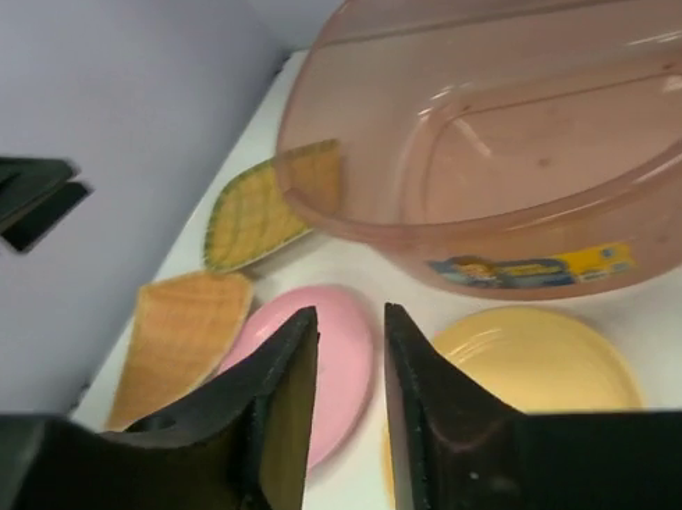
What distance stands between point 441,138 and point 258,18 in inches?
20.21

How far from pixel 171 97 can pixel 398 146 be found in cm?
42.8

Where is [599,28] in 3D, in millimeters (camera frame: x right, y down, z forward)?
(262, -230, 537)

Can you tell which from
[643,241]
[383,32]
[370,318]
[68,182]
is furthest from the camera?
[383,32]

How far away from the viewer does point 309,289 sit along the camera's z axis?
591 mm

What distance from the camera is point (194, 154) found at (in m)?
0.914

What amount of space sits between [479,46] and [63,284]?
0.649 m

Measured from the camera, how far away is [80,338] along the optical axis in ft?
2.740

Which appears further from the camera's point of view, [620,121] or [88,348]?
[88,348]

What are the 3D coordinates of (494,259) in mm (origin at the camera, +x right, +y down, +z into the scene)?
(106, 3, 375)

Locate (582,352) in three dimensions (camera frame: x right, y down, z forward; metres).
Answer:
(0.177, 0.071, 0.393)

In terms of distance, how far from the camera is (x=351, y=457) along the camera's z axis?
1.564ft

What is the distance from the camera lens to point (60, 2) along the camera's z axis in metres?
0.748

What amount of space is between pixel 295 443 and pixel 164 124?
843 millimetres

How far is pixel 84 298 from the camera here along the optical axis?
829mm

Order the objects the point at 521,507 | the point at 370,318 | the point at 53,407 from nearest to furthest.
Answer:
the point at 521,507
the point at 370,318
the point at 53,407

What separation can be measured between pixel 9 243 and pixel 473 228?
0.367 meters

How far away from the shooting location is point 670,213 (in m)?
0.331

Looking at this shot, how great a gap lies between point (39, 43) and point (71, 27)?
50 millimetres

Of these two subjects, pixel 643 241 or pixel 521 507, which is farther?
pixel 643 241

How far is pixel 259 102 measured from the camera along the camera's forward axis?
3.230 ft

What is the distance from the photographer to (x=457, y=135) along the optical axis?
60.2cm
